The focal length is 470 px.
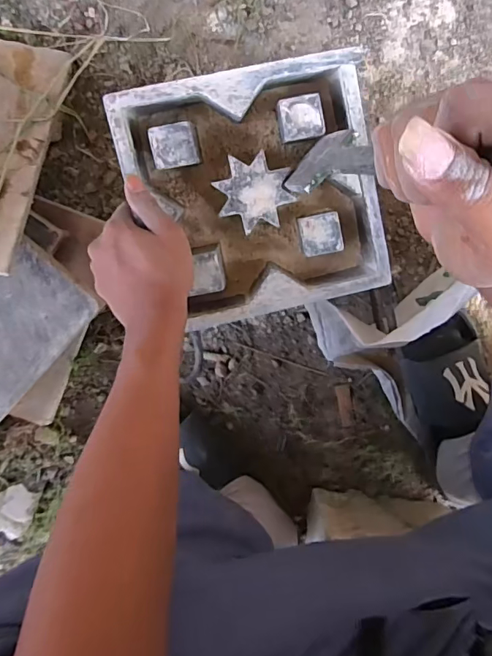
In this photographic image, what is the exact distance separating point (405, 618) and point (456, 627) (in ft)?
0.137

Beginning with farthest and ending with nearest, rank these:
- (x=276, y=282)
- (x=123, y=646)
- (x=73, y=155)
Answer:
1. (x=73, y=155)
2. (x=276, y=282)
3. (x=123, y=646)

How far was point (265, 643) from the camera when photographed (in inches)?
14.67

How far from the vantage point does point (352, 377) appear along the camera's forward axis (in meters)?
0.629

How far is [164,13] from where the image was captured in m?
0.478

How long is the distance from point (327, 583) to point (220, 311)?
9.57 inches

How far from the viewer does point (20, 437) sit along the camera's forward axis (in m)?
0.619

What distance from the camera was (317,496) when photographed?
648 mm

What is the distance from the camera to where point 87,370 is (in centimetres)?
62.2

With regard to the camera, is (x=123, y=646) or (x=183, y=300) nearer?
(x=123, y=646)

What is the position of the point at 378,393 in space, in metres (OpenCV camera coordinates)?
(0.179, 0.074, 0.636)

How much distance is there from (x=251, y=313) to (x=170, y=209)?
4.95 inches

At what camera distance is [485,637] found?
0.396 m

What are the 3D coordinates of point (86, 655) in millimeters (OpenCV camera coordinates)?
(-73, 148, 265)

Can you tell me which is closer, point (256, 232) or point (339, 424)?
point (256, 232)

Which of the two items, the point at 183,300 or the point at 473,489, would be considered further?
the point at 473,489

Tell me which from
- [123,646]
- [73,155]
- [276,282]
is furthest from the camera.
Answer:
[73,155]

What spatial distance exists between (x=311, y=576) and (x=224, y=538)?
114 mm

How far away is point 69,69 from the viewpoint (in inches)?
19.01

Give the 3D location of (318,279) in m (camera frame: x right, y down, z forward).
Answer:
(0.080, -0.059, 0.494)

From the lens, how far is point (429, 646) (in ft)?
1.315

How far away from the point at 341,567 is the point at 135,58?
1.809 feet

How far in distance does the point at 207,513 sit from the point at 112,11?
550 mm
